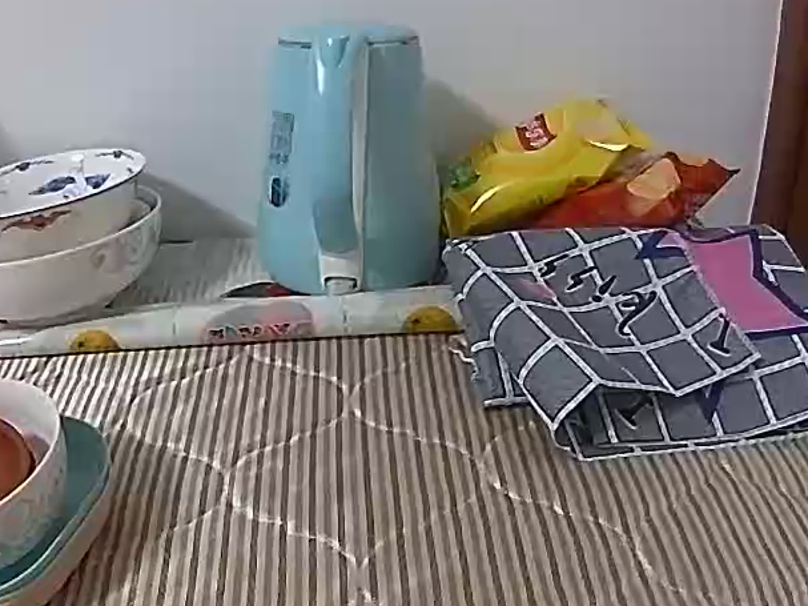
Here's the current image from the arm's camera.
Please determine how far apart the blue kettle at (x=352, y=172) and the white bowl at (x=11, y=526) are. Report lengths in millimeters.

Approx. 307 millimeters

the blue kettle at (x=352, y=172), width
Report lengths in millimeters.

Approx. 126 millimeters

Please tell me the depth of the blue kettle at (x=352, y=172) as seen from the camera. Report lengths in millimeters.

Approx. 518 millimeters

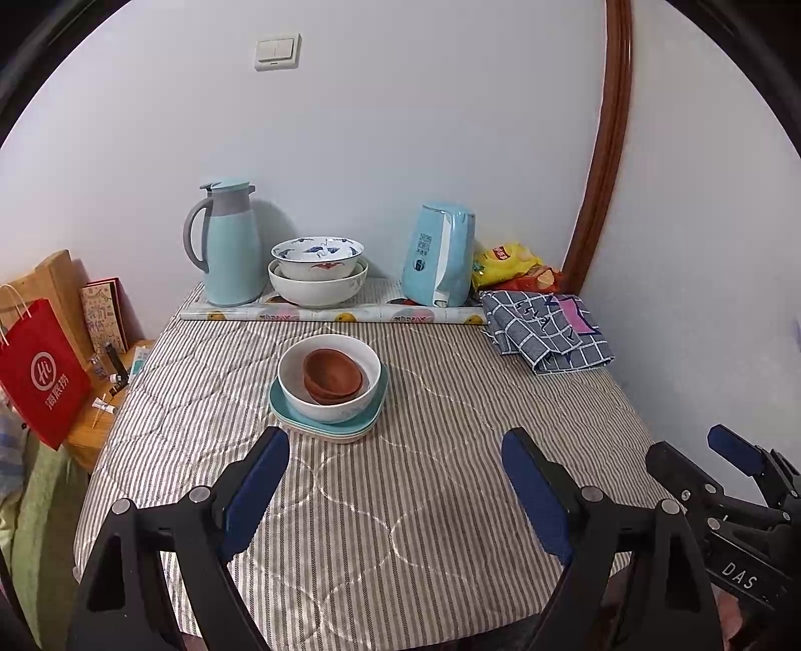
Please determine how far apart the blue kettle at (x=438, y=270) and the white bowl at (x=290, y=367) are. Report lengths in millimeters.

Approx. 338 millimeters

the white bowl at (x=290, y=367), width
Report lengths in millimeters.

Approx. 120 millimeters

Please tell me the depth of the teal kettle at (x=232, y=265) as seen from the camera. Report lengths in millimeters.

Approx. 506 millimeters

